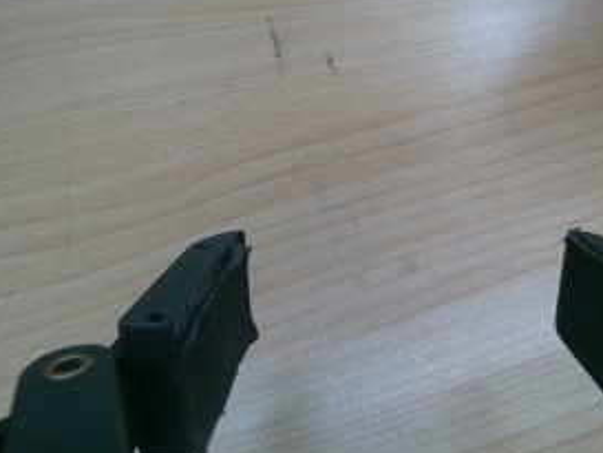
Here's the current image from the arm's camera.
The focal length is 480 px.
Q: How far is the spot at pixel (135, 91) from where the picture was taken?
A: 0.223 m
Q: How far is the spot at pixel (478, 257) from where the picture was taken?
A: 0.164 m
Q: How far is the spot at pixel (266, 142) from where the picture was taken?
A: 0.200 m
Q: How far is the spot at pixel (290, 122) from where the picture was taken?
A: 0.205 m
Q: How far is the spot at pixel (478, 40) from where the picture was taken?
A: 0.224 m
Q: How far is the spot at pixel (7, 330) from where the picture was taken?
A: 0.166 m
